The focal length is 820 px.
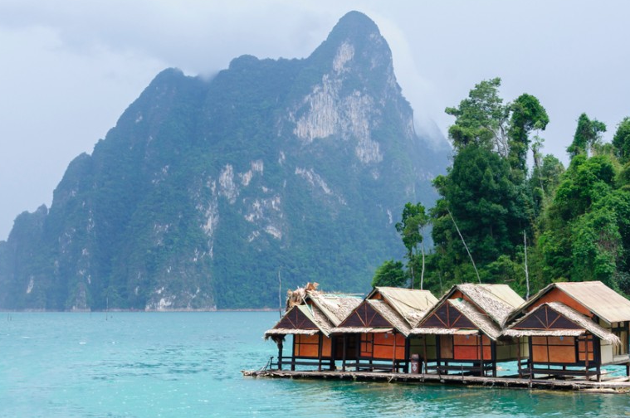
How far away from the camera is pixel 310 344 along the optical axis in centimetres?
3591

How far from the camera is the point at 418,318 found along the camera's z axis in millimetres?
33834

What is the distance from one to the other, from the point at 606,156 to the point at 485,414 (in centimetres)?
3871

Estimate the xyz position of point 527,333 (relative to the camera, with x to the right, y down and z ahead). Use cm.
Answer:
(756, 444, 2941)

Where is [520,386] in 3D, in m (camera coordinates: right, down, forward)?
(7.52, 6.53, 30.36)

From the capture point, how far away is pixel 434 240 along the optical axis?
74.9m

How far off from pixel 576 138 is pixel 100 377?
48289mm

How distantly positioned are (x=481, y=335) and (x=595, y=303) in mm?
4254

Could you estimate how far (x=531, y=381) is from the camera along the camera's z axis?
98.0ft

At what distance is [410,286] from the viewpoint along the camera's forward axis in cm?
7716

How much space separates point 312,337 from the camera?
3572cm

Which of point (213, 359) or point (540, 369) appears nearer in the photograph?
point (540, 369)

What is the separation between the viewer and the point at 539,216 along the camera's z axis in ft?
221

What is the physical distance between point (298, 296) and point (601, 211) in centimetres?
2555

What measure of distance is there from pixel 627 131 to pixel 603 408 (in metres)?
48.8

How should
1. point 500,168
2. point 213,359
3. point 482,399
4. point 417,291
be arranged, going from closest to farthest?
point 482,399
point 417,291
point 213,359
point 500,168

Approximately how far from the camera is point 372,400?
29.1m

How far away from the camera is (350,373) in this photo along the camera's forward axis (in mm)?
33523

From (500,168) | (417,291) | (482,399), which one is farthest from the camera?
(500,168)

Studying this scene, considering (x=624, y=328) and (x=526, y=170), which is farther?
(x=526, y=170)

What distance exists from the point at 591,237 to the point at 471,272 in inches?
564

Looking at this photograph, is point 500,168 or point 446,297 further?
point 500,168

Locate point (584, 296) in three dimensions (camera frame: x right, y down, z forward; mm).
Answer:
(9884, 3207, 30317)
